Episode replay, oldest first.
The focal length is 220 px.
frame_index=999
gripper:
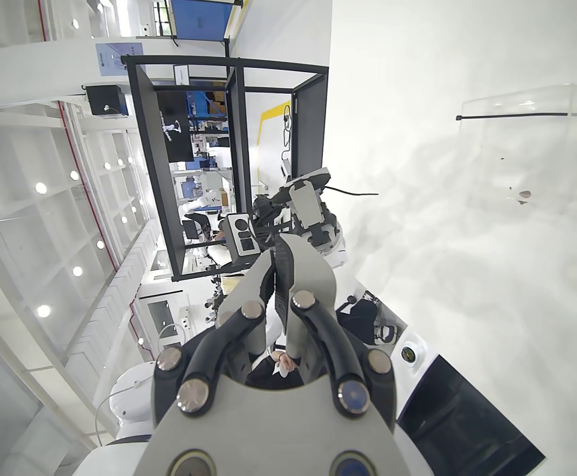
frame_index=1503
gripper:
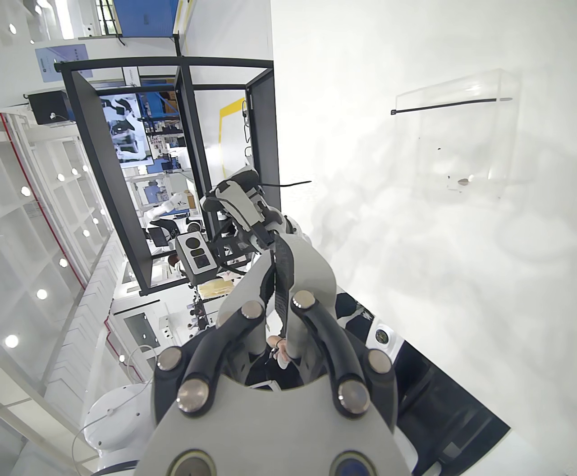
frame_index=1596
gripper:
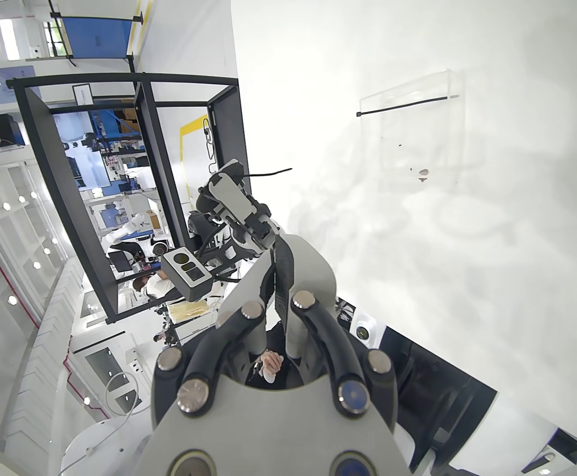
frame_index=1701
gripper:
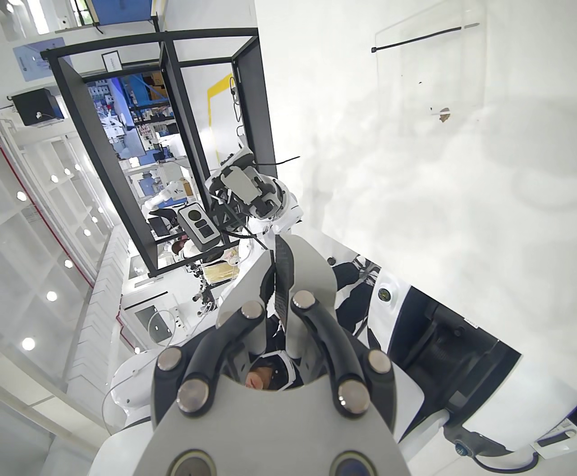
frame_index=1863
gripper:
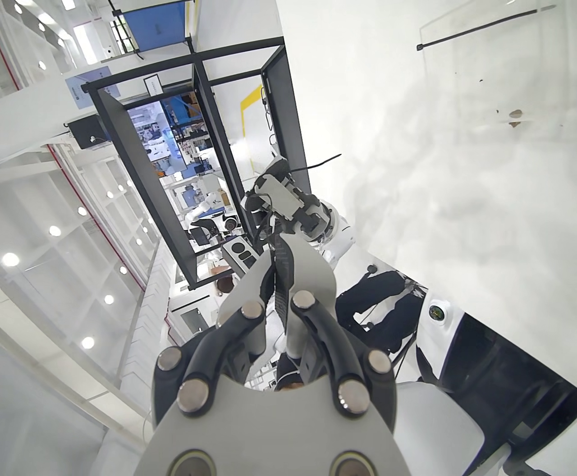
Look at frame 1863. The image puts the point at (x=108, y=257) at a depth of 3935 millimetres.
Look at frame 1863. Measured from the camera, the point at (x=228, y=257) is 296 millimetres away.
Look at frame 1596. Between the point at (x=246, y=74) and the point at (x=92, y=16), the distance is 3591 millimetres.
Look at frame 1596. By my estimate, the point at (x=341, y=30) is 264 millimetres from the camera.
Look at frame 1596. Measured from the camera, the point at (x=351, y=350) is 68 millimetres away.
